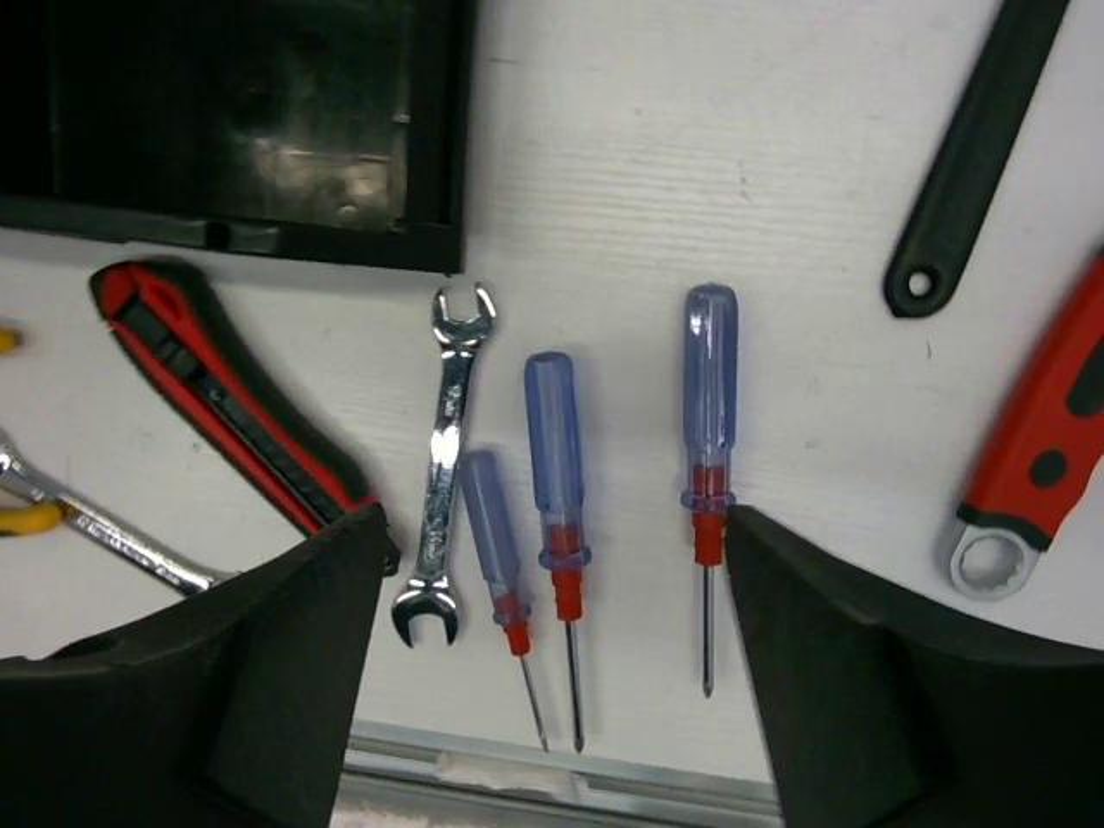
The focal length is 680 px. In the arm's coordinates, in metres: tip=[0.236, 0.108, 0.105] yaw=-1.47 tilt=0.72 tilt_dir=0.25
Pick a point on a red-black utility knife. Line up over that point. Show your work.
Red-black utility knife: at (233, 406)
Where the gripper would land: (592, 442)
Gap right in the picture ≈ -0.134 m
Gap up in the picture ≈ 0.016 m
Picture right, in the arm's axes = (cos(yaw), sin(yaw)) = (cos(-1.47), sin(-1.47)) = (0.101, -0.995)
Picture up, in the arm's axes = (-sin(yaw), cos(yaw)) = (0.995, 0.101)
Move = gap right × picture right + gap up × picture up = -0.134 × (0.101, -0.995) + 0.016 × (0.995, 0.101) = (0.002, 0.135) m
New position = tip + move = (0.236, 0.108) + (0.002, 0.135) = (0.238, 0.243) m
Distance to move = √(0.002² + 0.135²) = 0.135 m
Already lined up (within 0.02 m)? 0.135 ≥ 0.02, so no
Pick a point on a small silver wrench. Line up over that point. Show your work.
Small silver wrench: at (449, 440)
Where the gripper would land: (592, 442)
Gap right in the picture ≈ -0.054 m
Gap up in the picture ≈ 0.000 m
Picture right, in the arm's axes = (cos(yaw), sin(yaw)) = (cos(-1.47), sin(-1.47)) = (0.101, -0.995)
Picture up, in the arm's axes = (-sin(yaw), cos(yaw)) = (0.995, 0.101)
Move = gap right × picture right + gap up × picture up = -0.054 × (0.101, -0.995) + 0.000 × (0.995, 0.101) = (-0.005, 0.054) m
New position = tip + move = (0.236, 0.108) + (-0.005, 0.054) = (0.231, 0.162) m
Distance to move = √((-0.005)² + 0.054²) = 0.054 m
Already lined up (within 0.02 m)? 0.054 ≥ 0.02, so no
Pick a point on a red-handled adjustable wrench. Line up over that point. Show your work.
Red-handled adjustable wrench: at (1035, 449)
Where the gripper would land: (592, 442)
Gap right in the picture ≈ 0.156 m
Gap up in the picture ≈ 0.000 m
Picture right, in the arm's axes = (cos(yaw), sin(yaw)) = (cos(-1.47), sin(-1.47)) = (0.101, -0.995)
Picture up, in the arm's axes = (-sin(yaw), cos(yaw)) = (0.995, 0.101)
Move = gap right × picture right + gap up × picture up = 0.156 × (0.101, -0.995) + 0.000 × (0.995, 0.101) = (0.016, -0.155) m
New position = tip + move = (0.236, 0.108) + (0.016, -0.155) = (0.252, -0.047) m
Distance to move = √(0.016² + (-0.155)²) = 0.156 m
Already lined up (within 0.02 m)? 0.156 ≥ 0.02, so no
